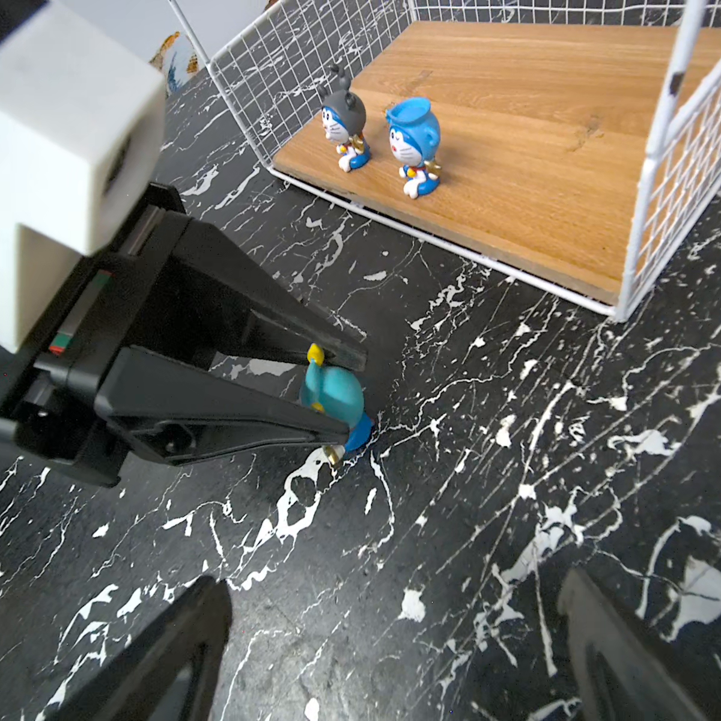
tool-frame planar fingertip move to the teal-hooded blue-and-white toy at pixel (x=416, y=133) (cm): right: 1, up: 9
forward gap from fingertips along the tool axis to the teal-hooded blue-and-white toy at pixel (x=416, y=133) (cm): 18
